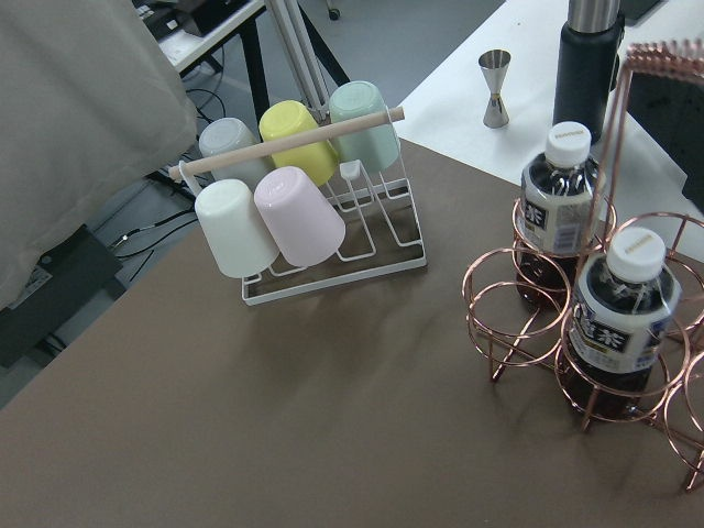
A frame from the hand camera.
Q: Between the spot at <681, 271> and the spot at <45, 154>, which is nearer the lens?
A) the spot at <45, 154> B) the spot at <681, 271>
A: B)
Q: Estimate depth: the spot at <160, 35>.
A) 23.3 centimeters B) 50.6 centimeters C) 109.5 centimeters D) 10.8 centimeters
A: C)
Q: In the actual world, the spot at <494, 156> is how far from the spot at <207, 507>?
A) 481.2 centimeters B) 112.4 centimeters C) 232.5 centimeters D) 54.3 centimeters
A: D)
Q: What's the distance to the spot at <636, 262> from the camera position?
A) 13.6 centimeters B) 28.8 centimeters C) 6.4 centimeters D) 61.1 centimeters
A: B)
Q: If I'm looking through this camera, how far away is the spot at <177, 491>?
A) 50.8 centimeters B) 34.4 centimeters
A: A)
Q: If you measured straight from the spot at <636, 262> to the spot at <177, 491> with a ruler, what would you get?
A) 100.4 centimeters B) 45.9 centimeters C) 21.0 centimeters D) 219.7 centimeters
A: B)
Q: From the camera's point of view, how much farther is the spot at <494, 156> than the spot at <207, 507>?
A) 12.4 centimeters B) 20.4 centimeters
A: B)
